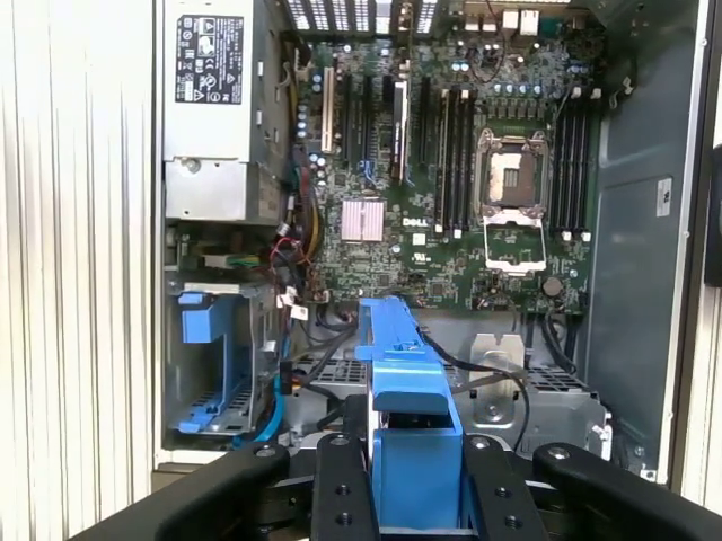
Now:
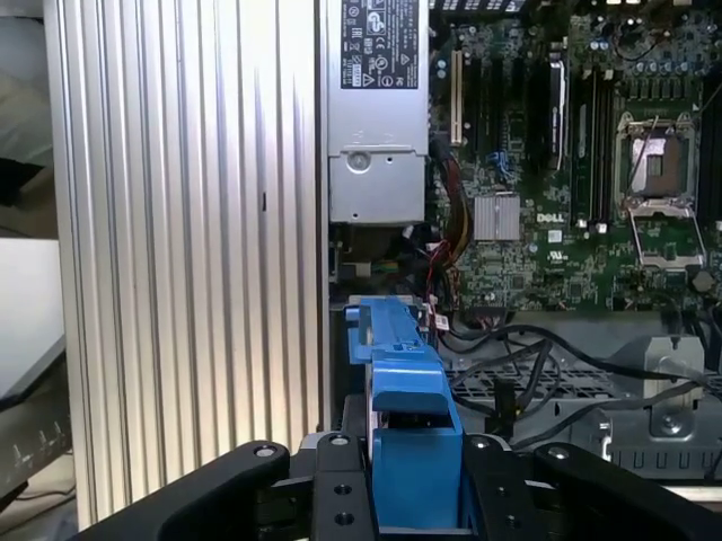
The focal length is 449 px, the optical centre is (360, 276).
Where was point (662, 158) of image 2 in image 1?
[518, 172]
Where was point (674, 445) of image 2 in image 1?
[494, 432]
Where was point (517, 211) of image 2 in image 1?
[382, 215]
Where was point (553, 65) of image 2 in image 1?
[397, 85]
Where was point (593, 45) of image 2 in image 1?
[455, 66]
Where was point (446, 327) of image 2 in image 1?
[304, 317]
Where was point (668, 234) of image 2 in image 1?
[523, 242]
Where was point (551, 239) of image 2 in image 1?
[415, 242]
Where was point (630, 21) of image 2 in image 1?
[487, 47]
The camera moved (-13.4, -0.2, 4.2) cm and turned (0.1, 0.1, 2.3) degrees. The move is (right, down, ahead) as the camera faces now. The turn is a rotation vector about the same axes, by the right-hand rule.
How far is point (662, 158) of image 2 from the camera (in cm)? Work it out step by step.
Same point in image 1: (518, 172)
Lens distortion: small
Corrected for the turn = (518, 172) rotated by (-0.1, -0.1, -2.3) degrees = (513, 167)
Parallax in x = 513 − 662 = -149 px
Pixels from centre = 513 − 360 = 153 px
Depth = (focal length × move right − pixels from centre × move ahead) / parallax = (449 × (-13.4) − 153 × 4.2) / (-149) = (-6016.6 − 642.6) / (-149) = -6659.2 / (-149) = 44.7 cm
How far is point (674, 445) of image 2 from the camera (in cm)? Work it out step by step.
Same point in image 1: (494, 432)
Lens distortion: small
Corrected for the turn = (494, 432) rotated by (-0.1, -0.1, -2.3) degrees = (499, 427)
Parallax in x = 499 − 674 = -175 px
Pixels from centre = 499 − 360 = 139 px
Depth = (focal length × move right − pixels from centre × move ahead) / parallax = (449 × (-13.4) − 139 × 4.2) / (-175) = (-6016.6 − 583.8) / (-175) = -6600.4 / (-175) = 37.7 cm
